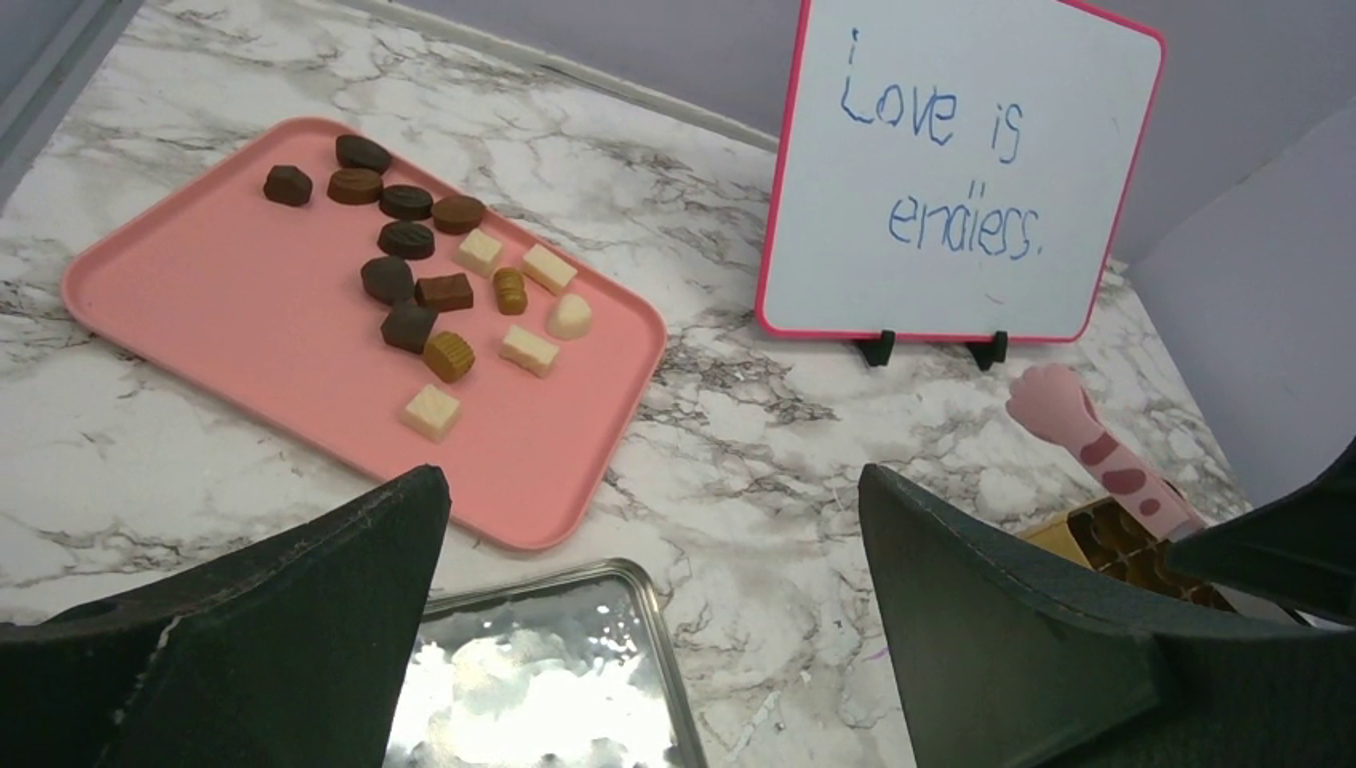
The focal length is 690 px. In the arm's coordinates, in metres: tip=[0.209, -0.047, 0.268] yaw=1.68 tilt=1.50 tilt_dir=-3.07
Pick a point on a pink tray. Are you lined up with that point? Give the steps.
Pink tray: pixel (218, 287)
Going straight down, the gripper lands at: (462, 711)
Error right in the image ~ -0.178 m
Error up in the image ~ 0.216 m
Image right, in the arm's axes = (cos(yaw), sin(yaw)) = (cos(1.68), sin(1.68)) = (-0.109, 0.994)
Image up, in the arm's axes = (-sin(yaw), cos(yaw)) = (-0.994, -0.109)
Move = error right * image right + error up * image up = -0.178 * (-0.109, 0.994) + 0.216 * (-0.994, -0.109) = (-0.195, -0.200) m
New position = tip + move = (0.209, -0.047) + (-0.195, -0.200) = (0.014, -0.247) m
Distance to move = sqrt((-0.195)**2 + (-0.200)**2) = 0.279 m
Lined up (within 0.02 m)? 0.279 >= 0.02, so no
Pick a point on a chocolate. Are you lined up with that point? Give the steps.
Chocolate: pixel (406, 239)
Going straight down, the gripper lands at: (462, 711)
Error right in the image ~ -0.087 m
Error up in the image ~ 0.281 m
Image right, in the arm's axes = (cos(yaw), sin(yaw)) = (cos(1.68), sin(1.68)) = (-0.109, 0.994)
Image up, in the arm's axes = (-sin(yaw), cos(yaw)) = (-0.994, -0.109)
Move = error right * image right + error up * image up = -0.087 * (-0.109, 0.994) + 0.281 * (-0.994, -0.109) = (-0.270, -0.117) m
New position = tip + move = (0.209, -0.047) + (-0.270, -0.117) = (-0.061, -0.164) m
Distance to move = sqrt((-0.270)**2 + (-0.117)**2) = 0.294 m
Lined up (within 0.02 m)? 0.294 >= 0.02, so no
